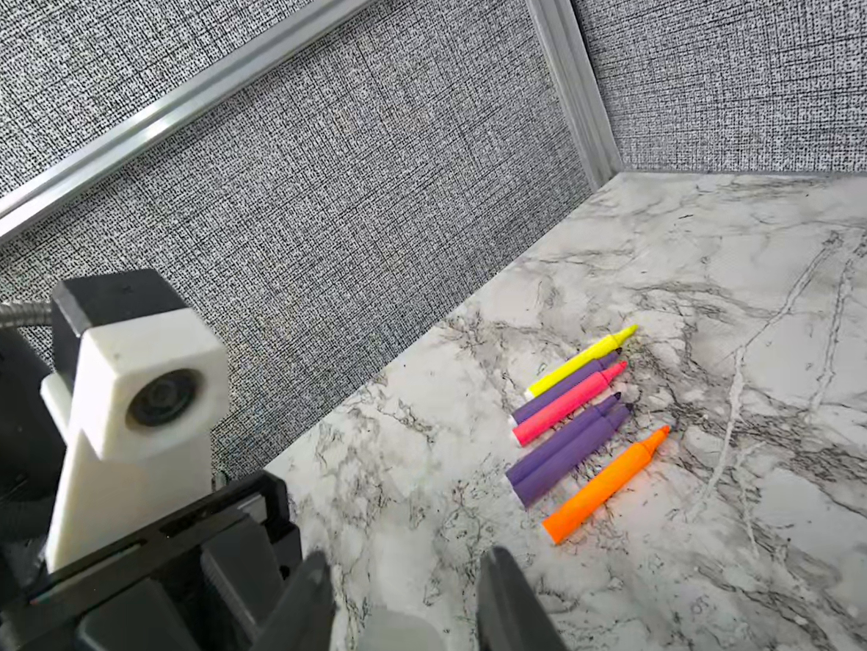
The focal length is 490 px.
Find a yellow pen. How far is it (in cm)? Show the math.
Pixel: (611, 342)
Endpoints: (527, 392), (637, 327)
Apparent span = √((637 − 527)² + (392 − 327)²) = 128 px
Physical span ≈ 12.0 cm
Distance = focal length × physical span / apparent span = 490 × 12.0 / 128 = 45.9 cm
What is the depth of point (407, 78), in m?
0.669
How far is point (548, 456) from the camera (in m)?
0.401
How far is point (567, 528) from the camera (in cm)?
35.0
